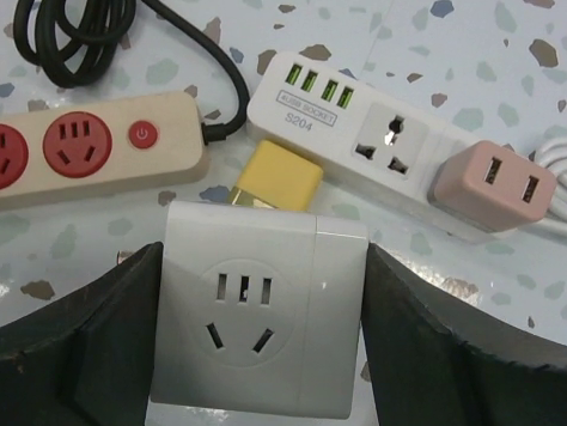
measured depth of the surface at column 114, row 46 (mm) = 279
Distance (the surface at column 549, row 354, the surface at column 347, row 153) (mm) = 194
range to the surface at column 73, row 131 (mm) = 246
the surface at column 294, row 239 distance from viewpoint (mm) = 135
